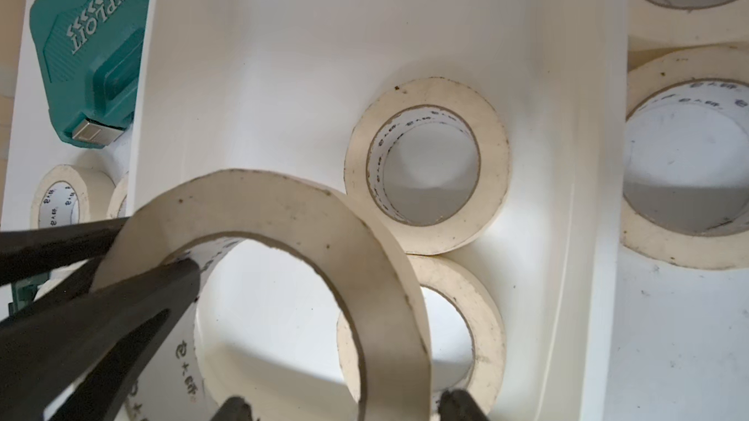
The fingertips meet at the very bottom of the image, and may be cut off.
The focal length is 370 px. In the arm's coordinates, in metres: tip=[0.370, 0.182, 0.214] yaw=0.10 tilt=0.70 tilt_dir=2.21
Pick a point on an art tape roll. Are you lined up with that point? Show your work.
Art tape roll: pixel (432, 100)
Spot straight below the gripper: (350, 406)
Offset right in the picture ≈ 0.001 m
Offset up in the picture ≈ 0.141 m
Picture right, in the arm's axes = (cos(yaw), sin(yaw)) = (cos(0.10), sin(0.10)) = (0.995, 0.100)
Picture up, in the arm's axes = (-sin(yaw), cos(yaw)) = (-0.100, 0.995)
Move = offset right * picture right + offset up * picture up = 0.001 * (0.995, 0.100) + 0.141 * (-0.100, 0.995) = (-0.013, 0.140) m
Goal = tip + move = (0.370, 0.182) + (-0.013, 0.140) = (0.357, 0.322) m
Length of the move = sqrt((-0.013)^2 + 0.140^2) = 0.141 m
Lined up (within 0.02 m)? 0.141 >= 0.02, so no
